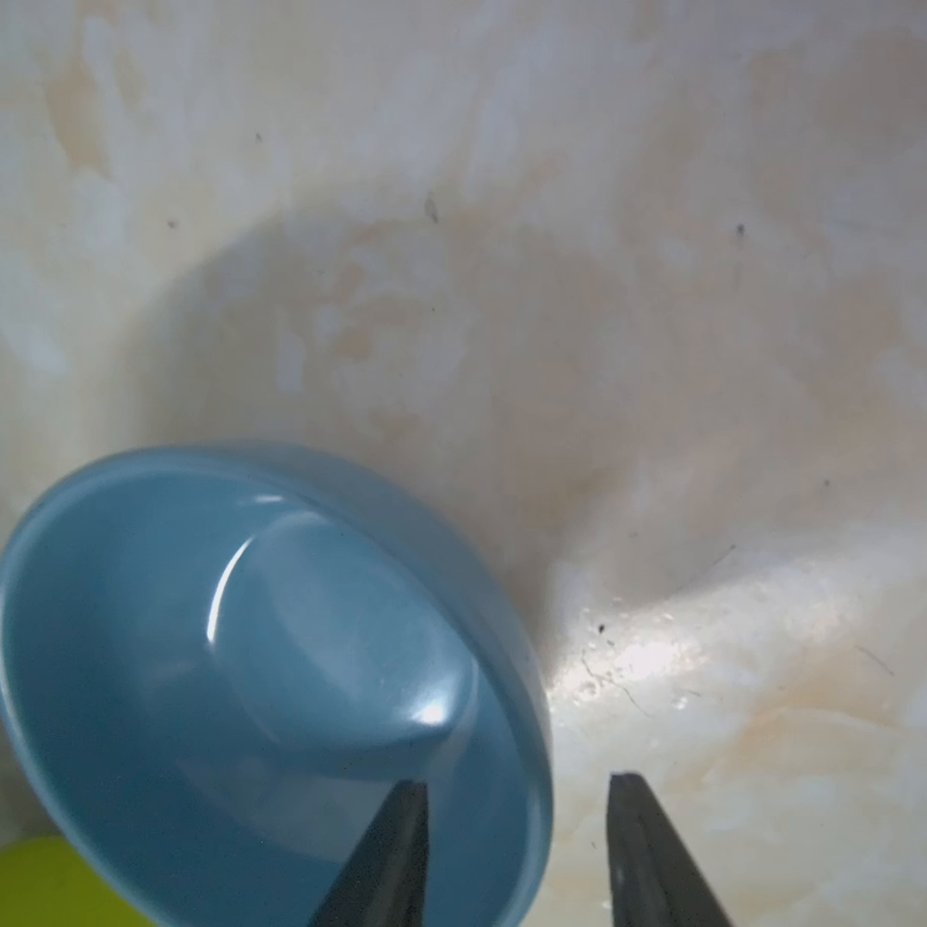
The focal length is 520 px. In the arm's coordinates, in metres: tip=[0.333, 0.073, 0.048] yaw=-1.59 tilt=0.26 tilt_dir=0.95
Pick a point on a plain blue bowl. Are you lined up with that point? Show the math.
Plain blue bowl: at (261, 645)
Going straight down, the gripper lands at: (547, 648)
Offset right in the picture ≈ -0.076 m
Offset up in the picture ≈ -0.005 m
Picture right, in the arm's axes = (cos(yaw), sin(yaw)) = (cos(-1.59), sin(-1.59)) = (-0.019, -1.000)
Picture up, in the arm's axes = (-sin(yaw), cos(yaw)) = (1.000, -0.019)
Move = offset right × picture right + offset up × picture up = -0.076 × (-0.019, -1.000) + (-0.005) × (1.000, -0.019) = (-0.004, 0.076) m
New position = tip + move = (0.333, 0.073) + (-0.004, 0.076) = (0.329, 0.149) m
Length of the move = √((-0.004)² + 0.076²) = 0.076 m
Lined up (within 0.02 m)? 0.076 ≥ 0.02, so no
